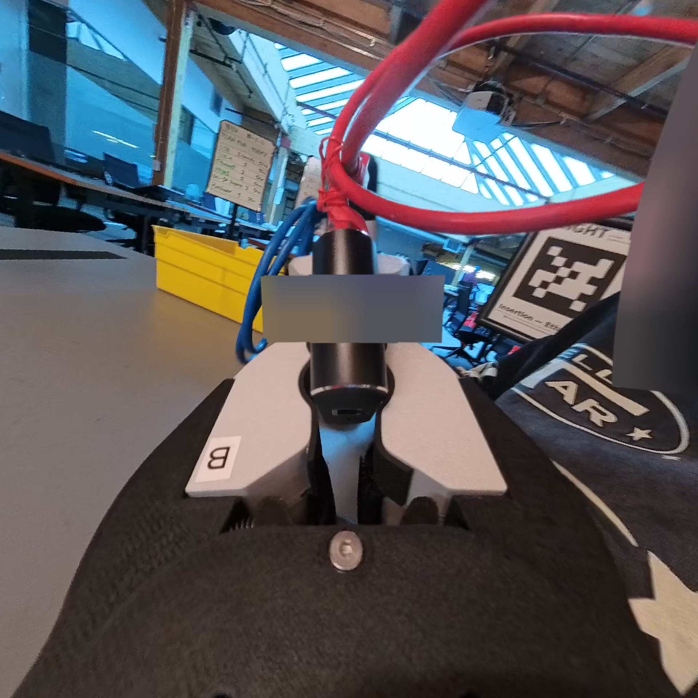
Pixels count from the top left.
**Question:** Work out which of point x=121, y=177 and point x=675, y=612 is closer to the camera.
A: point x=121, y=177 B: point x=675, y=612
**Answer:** B

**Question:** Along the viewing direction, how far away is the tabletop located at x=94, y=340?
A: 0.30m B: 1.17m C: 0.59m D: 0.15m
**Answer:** A

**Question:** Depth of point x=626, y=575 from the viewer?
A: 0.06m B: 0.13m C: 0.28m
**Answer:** B

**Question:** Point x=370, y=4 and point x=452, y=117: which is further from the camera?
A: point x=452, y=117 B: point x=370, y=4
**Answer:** A

